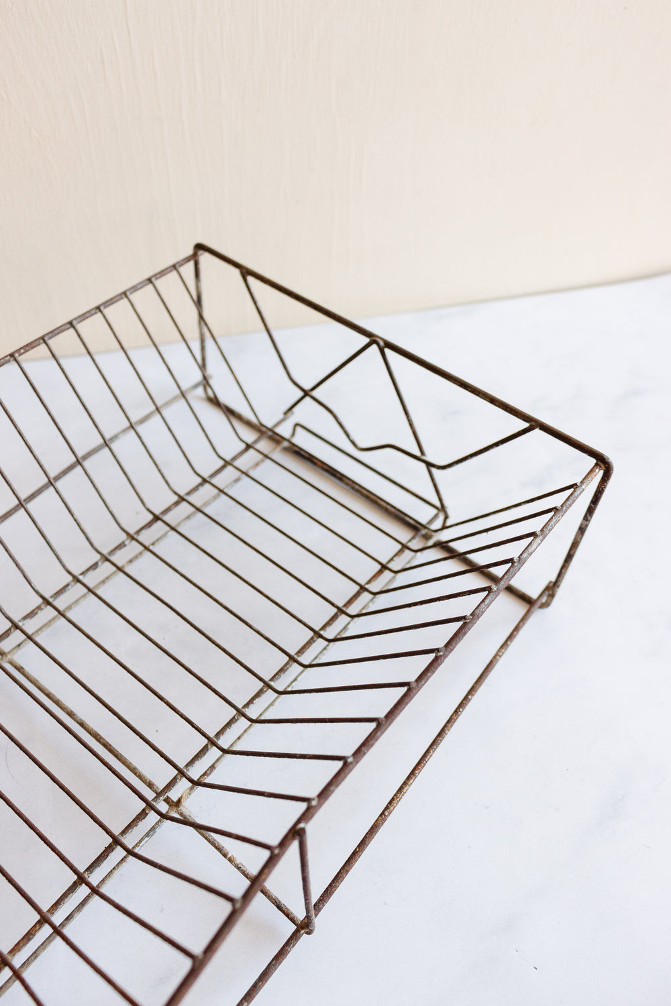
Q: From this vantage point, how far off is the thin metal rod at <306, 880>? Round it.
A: 34 inches
